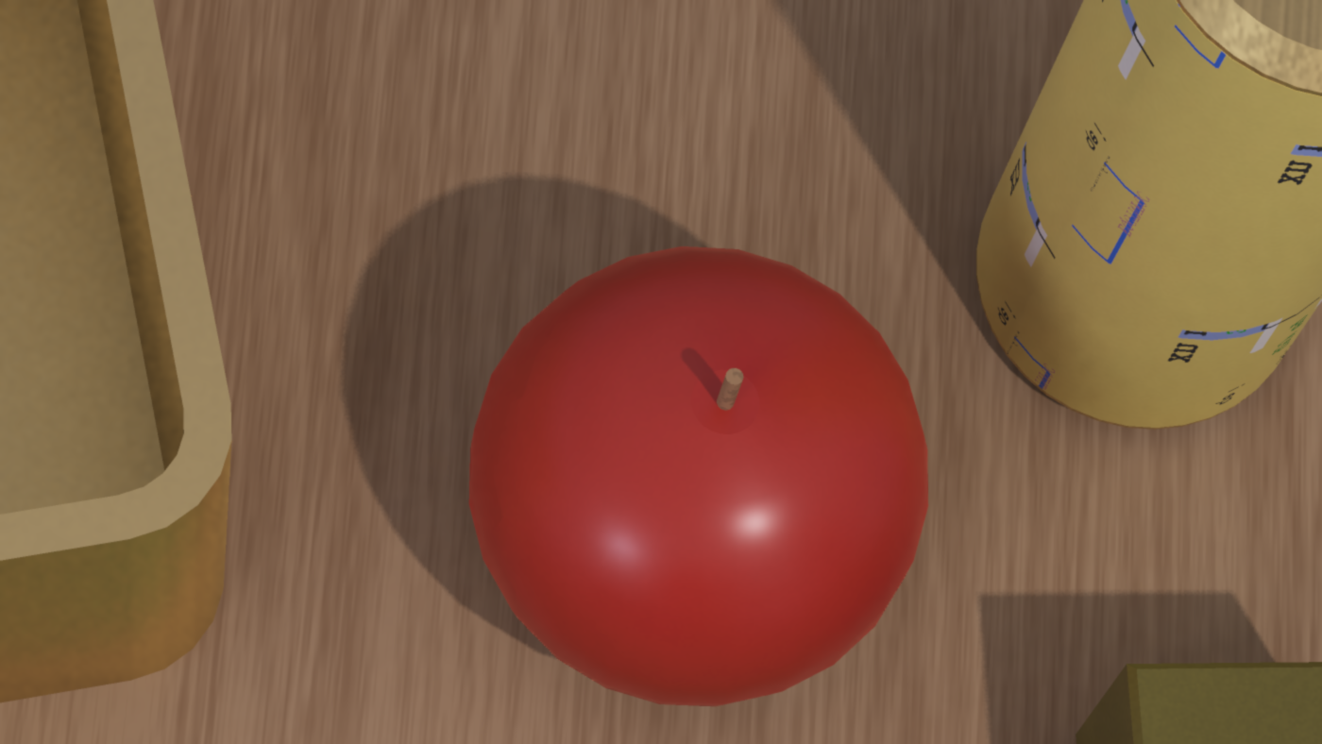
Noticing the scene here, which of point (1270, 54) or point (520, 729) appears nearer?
point (1270, 54)

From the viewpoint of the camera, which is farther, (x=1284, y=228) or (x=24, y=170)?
(x=24, y=170)

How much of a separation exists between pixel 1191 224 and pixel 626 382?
0.274ft

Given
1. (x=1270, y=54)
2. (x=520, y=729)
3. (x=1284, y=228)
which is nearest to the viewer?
(x=1270, y=54)

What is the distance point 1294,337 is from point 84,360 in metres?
0.188

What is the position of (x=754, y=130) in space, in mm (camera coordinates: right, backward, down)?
(15, -693, -39)

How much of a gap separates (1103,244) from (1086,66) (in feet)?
0.108

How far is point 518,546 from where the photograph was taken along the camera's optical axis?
0.617 m

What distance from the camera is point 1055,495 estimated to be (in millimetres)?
676

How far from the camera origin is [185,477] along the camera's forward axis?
590 mm

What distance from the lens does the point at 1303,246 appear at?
24.01 inches

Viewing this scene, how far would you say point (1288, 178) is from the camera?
585mm

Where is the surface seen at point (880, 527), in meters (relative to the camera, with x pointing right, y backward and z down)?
(0.032, -0.615, 0.022)

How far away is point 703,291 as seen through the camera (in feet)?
2.026

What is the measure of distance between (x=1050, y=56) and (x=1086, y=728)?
119 mm

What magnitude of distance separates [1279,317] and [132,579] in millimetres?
175

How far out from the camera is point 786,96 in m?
0.696

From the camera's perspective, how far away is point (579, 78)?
69.3 cm

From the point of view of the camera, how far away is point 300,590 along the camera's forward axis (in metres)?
0.656

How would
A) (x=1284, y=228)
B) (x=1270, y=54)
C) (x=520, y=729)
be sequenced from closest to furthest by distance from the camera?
(x=1270, y=54) → (x=1284, y=228) → (x=520, y=729)

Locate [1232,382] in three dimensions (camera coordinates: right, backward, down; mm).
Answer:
(89, -664, 2)

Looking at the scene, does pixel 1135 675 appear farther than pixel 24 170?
No

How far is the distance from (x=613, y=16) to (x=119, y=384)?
4.08 inches
